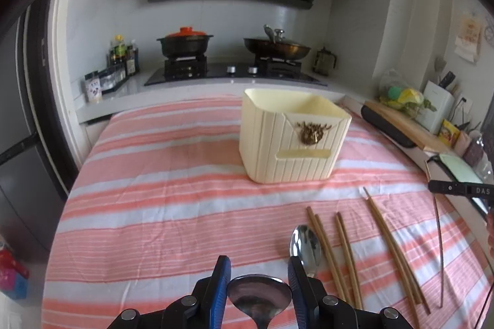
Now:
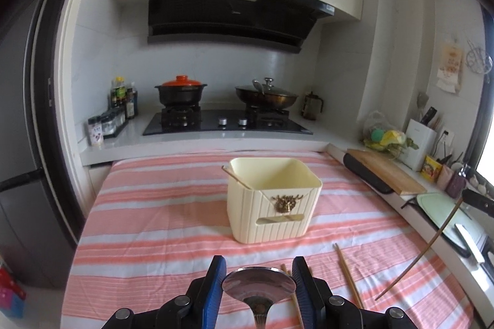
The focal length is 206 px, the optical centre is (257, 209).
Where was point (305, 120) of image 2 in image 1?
[317, 75]
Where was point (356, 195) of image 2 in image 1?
[378, 146]
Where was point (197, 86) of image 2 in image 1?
[202, 36]
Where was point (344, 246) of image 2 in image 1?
[372, 193]
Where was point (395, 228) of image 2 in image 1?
[420, 183]
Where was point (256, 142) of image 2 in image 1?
[269, 88]
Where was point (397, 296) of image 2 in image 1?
[430, 254]
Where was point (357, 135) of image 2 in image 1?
[373, 92]
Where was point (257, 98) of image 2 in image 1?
[267, 47]
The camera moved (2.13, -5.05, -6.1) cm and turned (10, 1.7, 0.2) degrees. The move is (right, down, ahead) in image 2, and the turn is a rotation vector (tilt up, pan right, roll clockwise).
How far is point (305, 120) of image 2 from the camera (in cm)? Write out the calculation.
Same point in image 1: (317, 75)
Lens distortion: too large to triangulate
Depth by eye: about 118.2 cm
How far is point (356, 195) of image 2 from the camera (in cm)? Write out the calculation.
Same point in image 1: (378, 146)
Lens distortion: too large to triangulate
Depth by eye: about 61.4 cm
